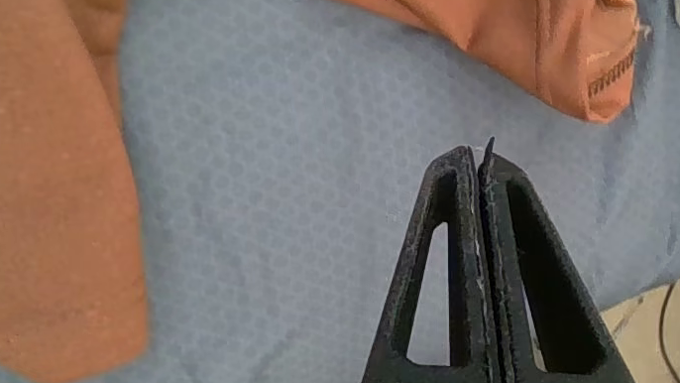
**Question:** how far away is the point at column 82, row 30 from the camera in this shot
Measure in m.
**Answer:** 0.238 m

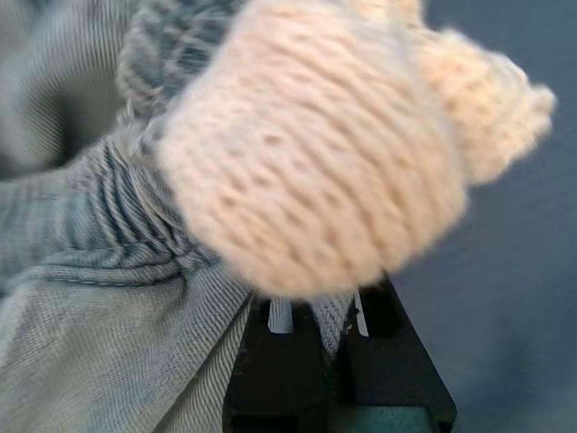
**Question:** how far away is the point at column 540, row 314 from the camera in this shot
Measure in m.
**Answer:** 0.143 m

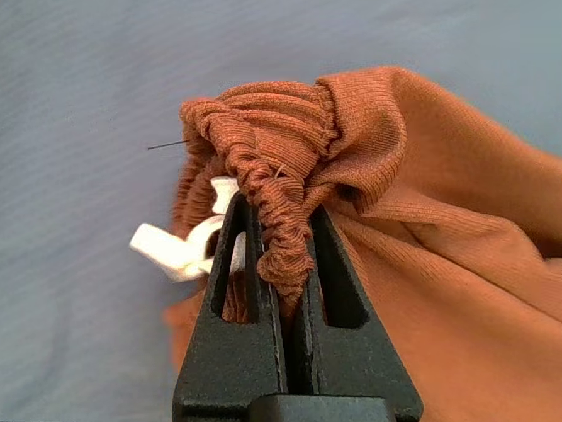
**Question:** how far away is the point at column 435, row 31 from the camera in this shot
Measure in m.
**Answer:** 0.305 m

